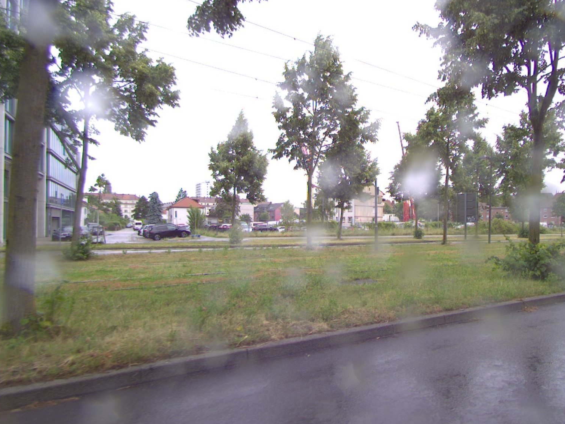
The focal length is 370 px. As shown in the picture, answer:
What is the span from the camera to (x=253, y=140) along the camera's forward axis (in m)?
29.9

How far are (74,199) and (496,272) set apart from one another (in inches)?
555

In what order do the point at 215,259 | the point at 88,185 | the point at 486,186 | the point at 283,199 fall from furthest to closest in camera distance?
the point at 283,199 > the point at 486,186 > the point at 88,185 > the point at 215,259

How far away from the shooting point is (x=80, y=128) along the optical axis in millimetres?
14353

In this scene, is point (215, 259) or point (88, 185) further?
point (88, 185)

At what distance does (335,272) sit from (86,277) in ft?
17.6

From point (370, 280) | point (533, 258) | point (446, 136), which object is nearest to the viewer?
point (370, 280)

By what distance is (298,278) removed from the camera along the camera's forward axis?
314 inches

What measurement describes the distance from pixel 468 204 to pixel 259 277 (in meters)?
35.9

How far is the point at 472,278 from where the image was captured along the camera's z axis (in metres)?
7.56

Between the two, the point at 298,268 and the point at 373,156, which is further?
the point at 373,156

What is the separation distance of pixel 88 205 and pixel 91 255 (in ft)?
45.0

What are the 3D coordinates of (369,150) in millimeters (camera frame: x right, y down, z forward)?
(7787, -5250, 32462)

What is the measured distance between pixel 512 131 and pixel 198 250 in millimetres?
11475

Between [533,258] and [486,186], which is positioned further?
[486,186]

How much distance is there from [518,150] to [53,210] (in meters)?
57.4

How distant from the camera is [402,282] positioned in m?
7.19

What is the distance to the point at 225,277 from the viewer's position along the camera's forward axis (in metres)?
8.13

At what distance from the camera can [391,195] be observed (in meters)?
38.2

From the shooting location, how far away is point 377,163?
3294 centimetres

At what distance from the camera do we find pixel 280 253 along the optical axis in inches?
529

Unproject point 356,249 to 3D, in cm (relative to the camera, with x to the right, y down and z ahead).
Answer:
(313, 152, 1536)

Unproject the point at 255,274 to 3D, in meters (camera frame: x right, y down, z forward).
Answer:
(-0.61, 1.36, 8.47)
